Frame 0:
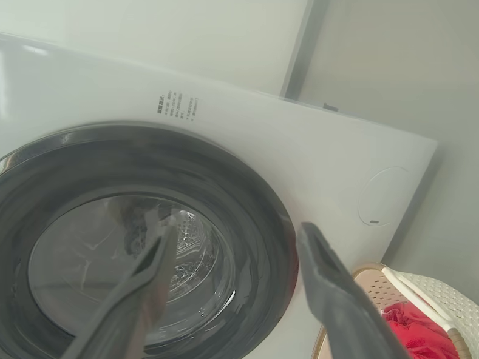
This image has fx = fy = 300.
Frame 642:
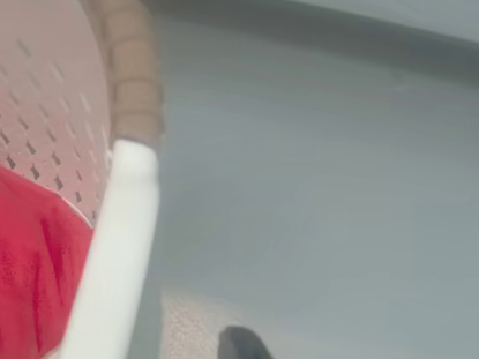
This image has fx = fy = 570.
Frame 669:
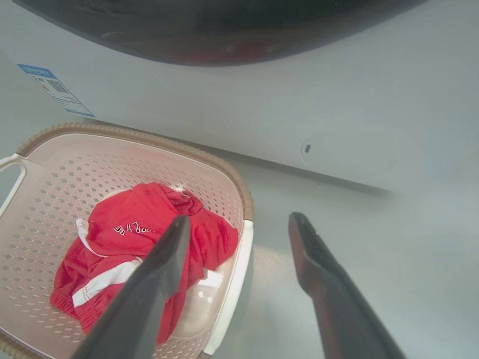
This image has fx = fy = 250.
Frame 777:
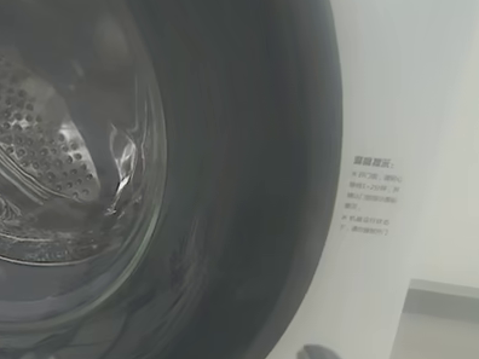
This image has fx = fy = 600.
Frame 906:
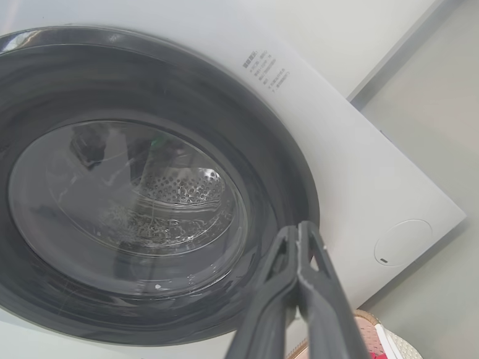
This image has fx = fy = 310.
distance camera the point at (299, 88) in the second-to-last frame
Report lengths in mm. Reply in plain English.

It's 280 millimetres away.

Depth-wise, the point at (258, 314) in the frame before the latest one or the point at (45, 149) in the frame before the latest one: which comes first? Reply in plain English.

It's the point at (258, 314) in the frame before the latest one.

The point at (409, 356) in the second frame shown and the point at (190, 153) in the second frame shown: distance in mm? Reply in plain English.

Just about 104 millimetres.

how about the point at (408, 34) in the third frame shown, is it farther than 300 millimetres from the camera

No

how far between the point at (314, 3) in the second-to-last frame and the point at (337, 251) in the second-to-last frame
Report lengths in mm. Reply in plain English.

The distance is about 136 millimetres.

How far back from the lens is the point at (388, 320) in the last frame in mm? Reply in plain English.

525 millimetres.

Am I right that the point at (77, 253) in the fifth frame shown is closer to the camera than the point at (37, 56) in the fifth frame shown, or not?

No

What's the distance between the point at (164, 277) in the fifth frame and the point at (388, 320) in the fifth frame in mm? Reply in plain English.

It comes to 417 millimetres.

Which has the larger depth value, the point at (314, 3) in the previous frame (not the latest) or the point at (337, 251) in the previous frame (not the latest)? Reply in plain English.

The point at (337, 251) in the previous frame (not the latest), it's more distant.

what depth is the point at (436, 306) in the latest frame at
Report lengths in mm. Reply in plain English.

448 millimetres.

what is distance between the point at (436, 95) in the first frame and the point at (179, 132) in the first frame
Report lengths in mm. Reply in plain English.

Around 435 millimetres.

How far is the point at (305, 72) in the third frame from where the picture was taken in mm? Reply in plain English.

About 163 millimetres.

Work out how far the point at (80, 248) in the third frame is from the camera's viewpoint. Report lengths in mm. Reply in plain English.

269 millimetres or so.

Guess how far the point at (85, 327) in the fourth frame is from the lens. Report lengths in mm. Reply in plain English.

I'd say 380 millimetres.

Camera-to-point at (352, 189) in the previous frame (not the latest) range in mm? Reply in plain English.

It's about 329 millimetres away.

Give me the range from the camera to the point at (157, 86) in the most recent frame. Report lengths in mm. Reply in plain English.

Close to 307 millimetres.

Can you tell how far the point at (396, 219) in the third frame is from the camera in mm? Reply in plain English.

295 millimetres from the camera.

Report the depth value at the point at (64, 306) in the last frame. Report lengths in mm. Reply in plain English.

Close to 446 millimetres.

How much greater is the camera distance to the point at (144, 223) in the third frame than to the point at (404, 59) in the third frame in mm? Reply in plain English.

Approximately 128 millimetres.

